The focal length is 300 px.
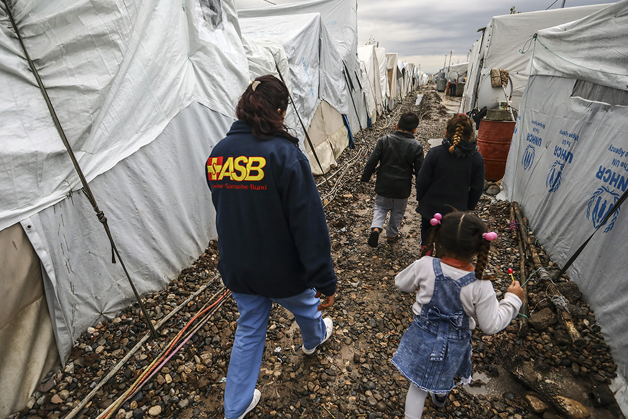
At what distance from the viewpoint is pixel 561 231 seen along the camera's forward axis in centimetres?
352

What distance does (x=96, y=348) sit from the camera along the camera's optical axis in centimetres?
263

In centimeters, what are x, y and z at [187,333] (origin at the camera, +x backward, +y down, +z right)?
(-293, 119, -122)

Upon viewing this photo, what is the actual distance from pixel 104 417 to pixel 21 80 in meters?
2.50

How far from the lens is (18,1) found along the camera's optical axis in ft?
7.11

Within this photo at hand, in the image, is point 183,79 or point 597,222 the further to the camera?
point 183,79

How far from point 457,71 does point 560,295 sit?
48.4 meters

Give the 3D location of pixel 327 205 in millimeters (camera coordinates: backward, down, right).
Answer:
(-5800, -86, 269)

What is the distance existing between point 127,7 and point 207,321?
306 cm

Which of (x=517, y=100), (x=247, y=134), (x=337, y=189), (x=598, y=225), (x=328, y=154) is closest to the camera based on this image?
(x=247, y=134)

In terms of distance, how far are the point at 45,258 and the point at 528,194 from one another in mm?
5881

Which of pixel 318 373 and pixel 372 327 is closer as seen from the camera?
pixel 318 373

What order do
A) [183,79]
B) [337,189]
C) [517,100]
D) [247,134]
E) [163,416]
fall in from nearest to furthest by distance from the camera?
1. [247,134]
2. [163,416]
3. [183,79]
4. [337,189]
5. [517,100]

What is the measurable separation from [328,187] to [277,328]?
4.13 m

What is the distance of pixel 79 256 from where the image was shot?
2580 millimetres

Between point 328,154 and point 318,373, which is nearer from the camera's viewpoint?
point 318,373

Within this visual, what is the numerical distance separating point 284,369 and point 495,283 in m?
2.71

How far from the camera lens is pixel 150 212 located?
3182 millimetres

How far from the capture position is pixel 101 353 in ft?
8.56

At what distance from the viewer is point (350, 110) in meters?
11.1

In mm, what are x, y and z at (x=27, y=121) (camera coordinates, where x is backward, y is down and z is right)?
(-2242, -644, -2079)

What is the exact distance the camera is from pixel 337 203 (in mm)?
5999

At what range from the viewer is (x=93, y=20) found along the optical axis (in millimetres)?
2530
